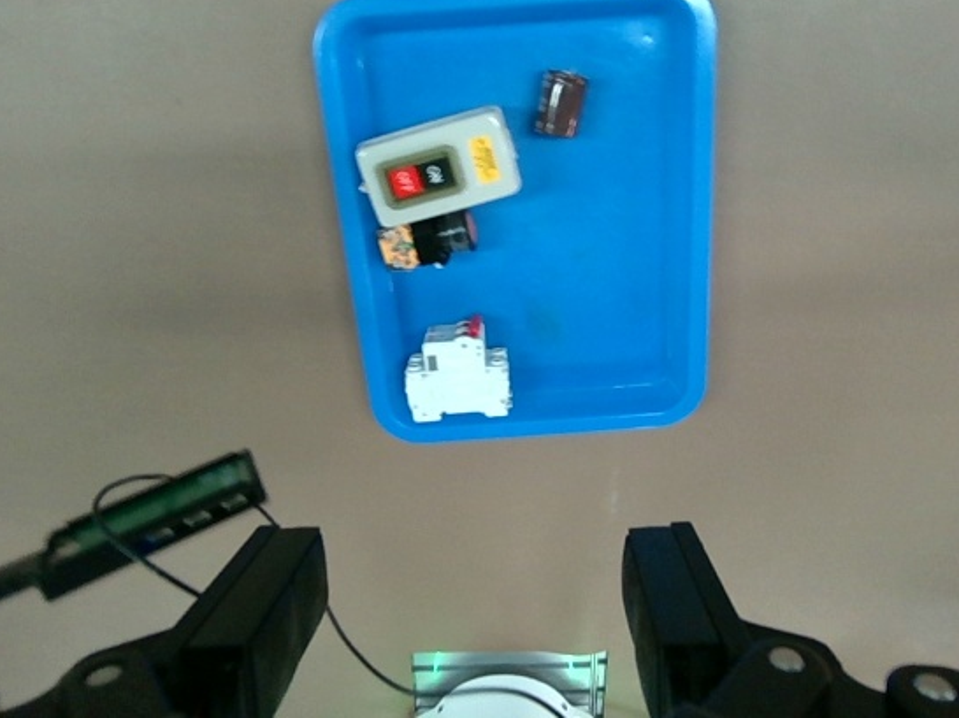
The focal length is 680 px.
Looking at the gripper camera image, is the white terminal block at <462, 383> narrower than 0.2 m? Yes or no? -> Yes.
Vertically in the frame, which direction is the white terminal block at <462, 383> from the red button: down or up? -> Down.
